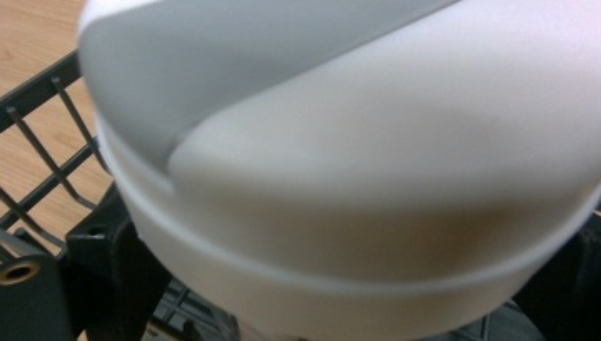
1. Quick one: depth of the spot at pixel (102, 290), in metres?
0.066 metres
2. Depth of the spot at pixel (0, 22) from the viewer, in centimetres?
33.8 centimetres
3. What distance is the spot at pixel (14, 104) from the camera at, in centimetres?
12.5 centimetres
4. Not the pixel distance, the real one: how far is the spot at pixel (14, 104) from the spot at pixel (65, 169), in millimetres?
39 millimetres
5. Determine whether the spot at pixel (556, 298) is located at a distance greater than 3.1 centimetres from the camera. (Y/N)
Y
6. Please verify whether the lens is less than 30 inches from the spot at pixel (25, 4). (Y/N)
Y
